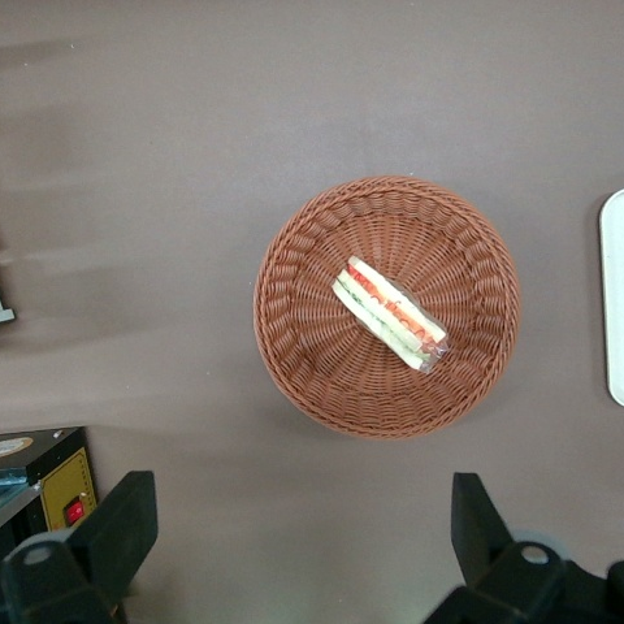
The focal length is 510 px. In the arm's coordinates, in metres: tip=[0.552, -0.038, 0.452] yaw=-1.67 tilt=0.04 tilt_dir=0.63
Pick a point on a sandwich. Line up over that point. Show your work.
Sandwich: at (390, 312)
Going straight down, the gripper lands at: (343, 314)
Offset right in the picture ≈ 0.050 m
Offset up in the picture ≈ 0.011 m
Picture right, in the arm's axes = (cos(yaw), sin(yaw)) = (cos(-1.67), sin(-1.67)) = (-0.099, -0.995)
Picture up, in the arm's axes = (-sin(yaw), cos(yaw)) = (0.995, -0.099)
Move = offset right × picture right + offset up × picture up = 0.050 × (-0.099, -0.995) + 0.011 × (0.995, -0.099) = (0.006, -0.051) m
Goal = tip + move = (0.552, -0.038) + (0.006, -0.051) = (0.558, -0.089) m
Distance to move = √(0.006² + (-0.051)²) = 0.051 m
Lined up to begin with (within 0.02 m)? 0.051 ≥ 0.02, so no
